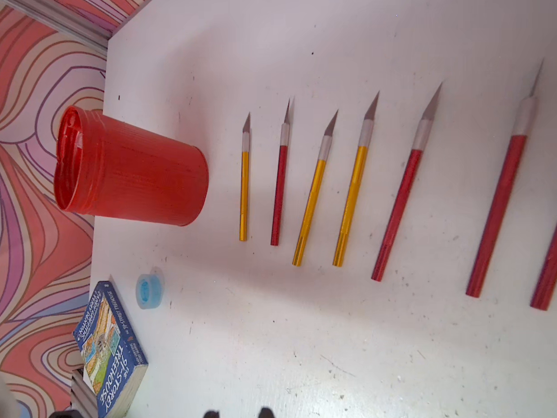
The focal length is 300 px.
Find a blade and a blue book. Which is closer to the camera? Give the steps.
Blade: pixel (434, 100), depth ≈ 21.9 cm
Blue book: pixel (111, 351), depth ≈ 52.4 cm
Compare the depths: 21.9 < 52.4
Closer to the camera: blade
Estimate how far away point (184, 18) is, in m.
0.455
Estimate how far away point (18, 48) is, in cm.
60.4
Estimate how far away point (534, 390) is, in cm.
17.8
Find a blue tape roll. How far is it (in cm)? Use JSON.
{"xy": [150, 289], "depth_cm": 46.0}
